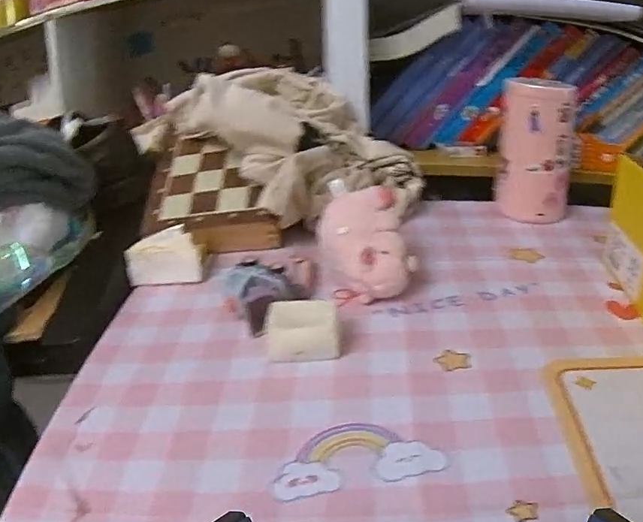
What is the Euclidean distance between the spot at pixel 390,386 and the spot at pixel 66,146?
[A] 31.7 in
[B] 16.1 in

B

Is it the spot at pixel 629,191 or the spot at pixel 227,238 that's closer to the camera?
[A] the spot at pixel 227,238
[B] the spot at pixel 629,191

B

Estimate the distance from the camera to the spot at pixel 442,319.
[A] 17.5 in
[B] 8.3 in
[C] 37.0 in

A

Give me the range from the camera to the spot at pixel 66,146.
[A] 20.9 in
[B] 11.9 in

A

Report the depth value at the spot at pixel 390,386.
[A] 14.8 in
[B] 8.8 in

A

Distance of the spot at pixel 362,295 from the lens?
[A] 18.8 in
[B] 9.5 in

A

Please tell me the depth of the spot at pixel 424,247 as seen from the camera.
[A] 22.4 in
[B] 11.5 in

A

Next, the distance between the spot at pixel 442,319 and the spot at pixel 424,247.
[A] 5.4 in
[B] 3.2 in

A

